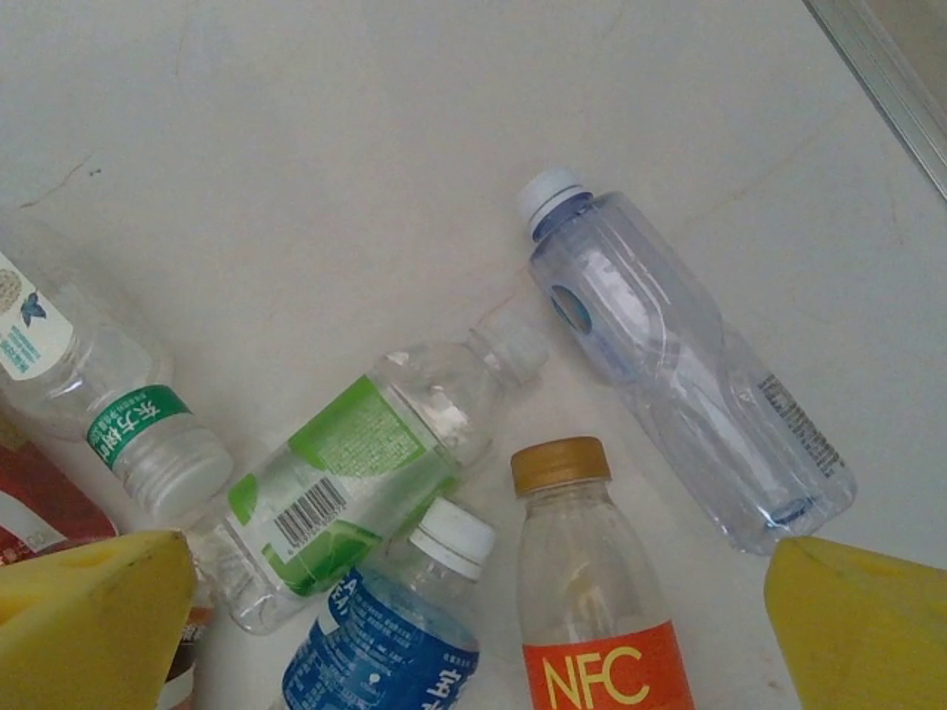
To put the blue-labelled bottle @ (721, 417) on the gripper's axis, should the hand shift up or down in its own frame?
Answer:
Down
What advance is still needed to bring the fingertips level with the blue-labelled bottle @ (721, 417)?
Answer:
0.119 m
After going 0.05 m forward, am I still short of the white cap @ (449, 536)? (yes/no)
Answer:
Yes
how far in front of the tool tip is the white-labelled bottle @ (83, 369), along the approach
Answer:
0.143 m
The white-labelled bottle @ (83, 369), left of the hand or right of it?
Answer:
Left
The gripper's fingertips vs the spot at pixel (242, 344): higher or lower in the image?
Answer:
Lower
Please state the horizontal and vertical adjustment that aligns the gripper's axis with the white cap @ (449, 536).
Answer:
Left 0.010 m; down 0.089 m
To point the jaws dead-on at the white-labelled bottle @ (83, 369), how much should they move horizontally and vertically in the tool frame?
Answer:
Left 0.165 m; down 0.042 m
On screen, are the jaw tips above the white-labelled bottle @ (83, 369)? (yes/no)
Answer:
No
